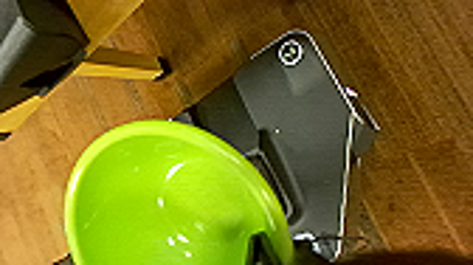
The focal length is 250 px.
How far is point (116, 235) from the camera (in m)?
0.15
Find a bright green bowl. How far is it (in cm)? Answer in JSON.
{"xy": [170, 201], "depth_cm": 17.1}
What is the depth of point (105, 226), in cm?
15.3
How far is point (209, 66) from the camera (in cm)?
105.8
